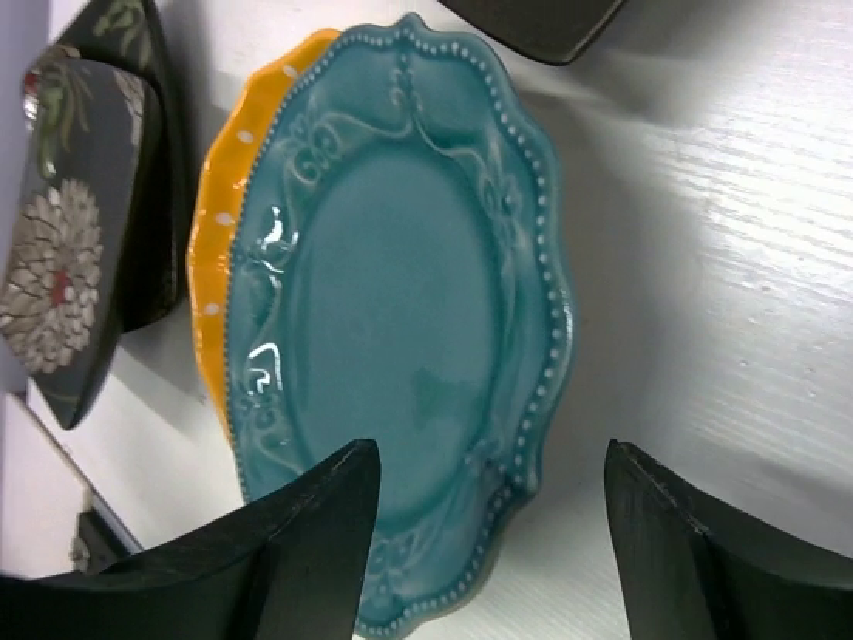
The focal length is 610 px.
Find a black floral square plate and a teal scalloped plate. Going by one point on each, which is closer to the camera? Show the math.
Black floral square plate: pixel (98, 116), depth ≈ 37.2 cm
Teal scalloped plate: pixel (399, 305), depth ≈ 21.9 cm
Compare the depths: 21.9 < 37.2
Answer: teal scalloped plate
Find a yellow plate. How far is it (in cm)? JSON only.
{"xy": [232, 155], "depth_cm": 28.8}
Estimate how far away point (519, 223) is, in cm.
15.0
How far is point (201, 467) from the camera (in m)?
0.362
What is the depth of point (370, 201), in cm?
22.5
